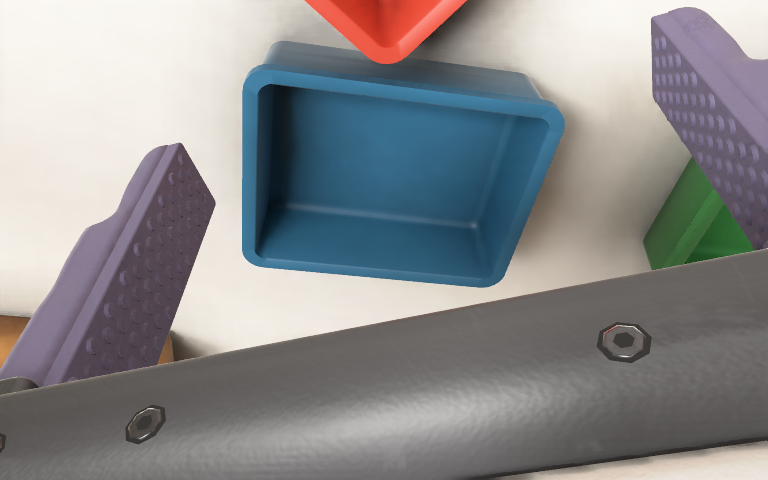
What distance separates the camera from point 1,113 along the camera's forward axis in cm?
25.0

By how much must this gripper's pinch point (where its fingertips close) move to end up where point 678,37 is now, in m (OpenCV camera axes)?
(0.052, -0.011, -0.027)

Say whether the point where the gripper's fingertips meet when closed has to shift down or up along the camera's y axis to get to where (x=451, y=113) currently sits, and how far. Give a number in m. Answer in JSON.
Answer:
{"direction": "up", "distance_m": 0.022}

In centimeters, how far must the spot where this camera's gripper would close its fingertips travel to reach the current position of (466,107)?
6.8

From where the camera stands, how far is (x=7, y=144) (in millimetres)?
260

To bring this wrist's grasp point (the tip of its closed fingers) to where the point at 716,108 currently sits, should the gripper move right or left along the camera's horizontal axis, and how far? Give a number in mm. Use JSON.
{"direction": "right", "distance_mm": 51}

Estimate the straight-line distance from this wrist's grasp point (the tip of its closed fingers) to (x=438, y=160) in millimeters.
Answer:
117

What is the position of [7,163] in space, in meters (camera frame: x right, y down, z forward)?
(-0.160, -0.033, 0.266)

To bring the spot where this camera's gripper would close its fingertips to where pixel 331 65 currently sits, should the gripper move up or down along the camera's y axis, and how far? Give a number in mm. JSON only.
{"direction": "up", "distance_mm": 32}

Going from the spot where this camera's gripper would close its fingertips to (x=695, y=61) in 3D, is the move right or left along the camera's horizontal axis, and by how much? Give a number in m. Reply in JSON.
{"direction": "right", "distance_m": 0.051}

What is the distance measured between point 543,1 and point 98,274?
178 millimetres

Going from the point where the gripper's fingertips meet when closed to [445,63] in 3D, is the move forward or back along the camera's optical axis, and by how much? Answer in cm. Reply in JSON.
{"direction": "forward", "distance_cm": 8.5}

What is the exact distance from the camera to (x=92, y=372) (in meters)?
0.105

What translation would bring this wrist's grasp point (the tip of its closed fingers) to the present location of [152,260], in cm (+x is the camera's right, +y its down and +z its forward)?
(-5.4, 3.3, -2.0)

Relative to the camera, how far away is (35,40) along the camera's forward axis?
0.230 m

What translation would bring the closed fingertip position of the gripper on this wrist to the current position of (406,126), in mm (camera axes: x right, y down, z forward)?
(3, -17, 104)

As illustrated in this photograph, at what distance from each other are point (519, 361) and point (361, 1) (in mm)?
171

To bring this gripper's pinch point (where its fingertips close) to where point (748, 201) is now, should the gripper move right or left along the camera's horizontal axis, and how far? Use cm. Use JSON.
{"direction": "right", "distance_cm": 5.2}

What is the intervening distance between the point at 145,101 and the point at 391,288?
0.148 metres

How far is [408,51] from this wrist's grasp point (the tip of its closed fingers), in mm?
57
